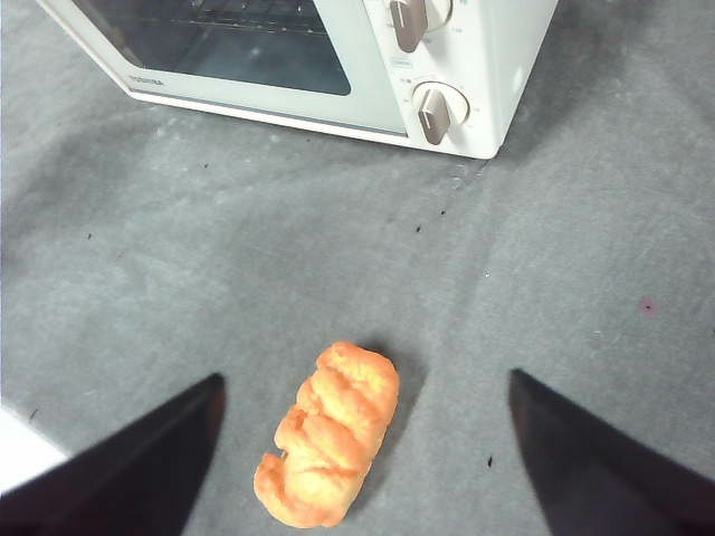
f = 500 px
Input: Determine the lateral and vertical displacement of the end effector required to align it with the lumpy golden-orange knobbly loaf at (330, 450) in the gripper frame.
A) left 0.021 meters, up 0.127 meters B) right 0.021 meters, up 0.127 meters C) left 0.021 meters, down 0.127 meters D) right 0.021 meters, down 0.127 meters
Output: C)
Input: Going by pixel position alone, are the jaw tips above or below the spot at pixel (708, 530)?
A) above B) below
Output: A)
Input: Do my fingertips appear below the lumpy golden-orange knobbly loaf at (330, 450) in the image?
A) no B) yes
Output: A)
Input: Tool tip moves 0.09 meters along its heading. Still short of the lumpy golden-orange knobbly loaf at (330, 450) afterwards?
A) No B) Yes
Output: B)
